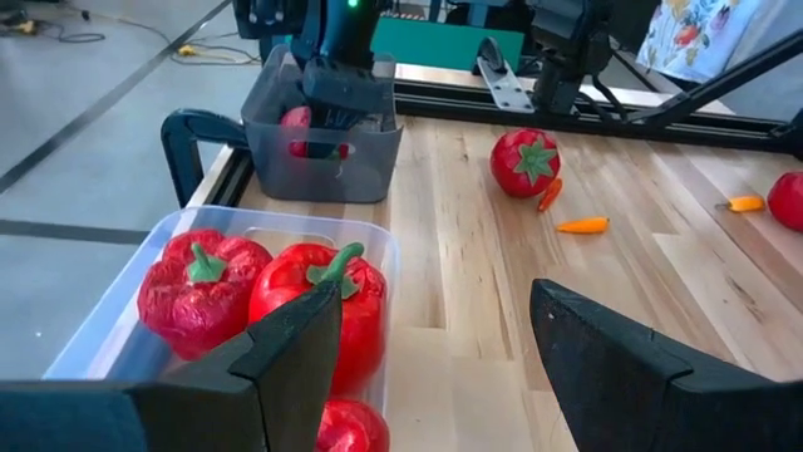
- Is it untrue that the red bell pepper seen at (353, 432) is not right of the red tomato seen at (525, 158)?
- No
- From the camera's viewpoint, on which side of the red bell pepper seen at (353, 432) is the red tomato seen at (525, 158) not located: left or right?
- Left
